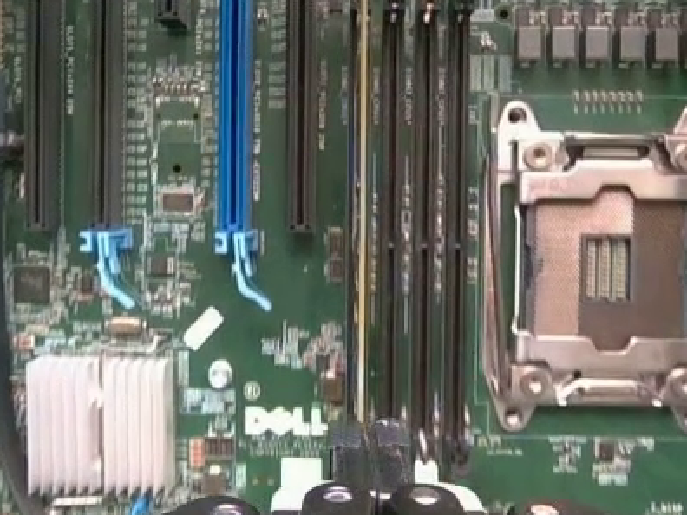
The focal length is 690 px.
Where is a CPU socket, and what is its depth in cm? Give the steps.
Pixel: (620, 229)
Edge pixels: (607, 405), (612, 134)
Size in pixels = √((612 - 607)² + (405 - 134)²) = 271 px
Actual size ≈ 8.3 cm
Distance from the camera = focal length · actual size / size in pixels = 690 · 8.3 / 271 = 21.1 cm
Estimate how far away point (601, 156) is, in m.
0.210
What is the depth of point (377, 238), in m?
0.214
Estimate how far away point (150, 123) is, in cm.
21.8
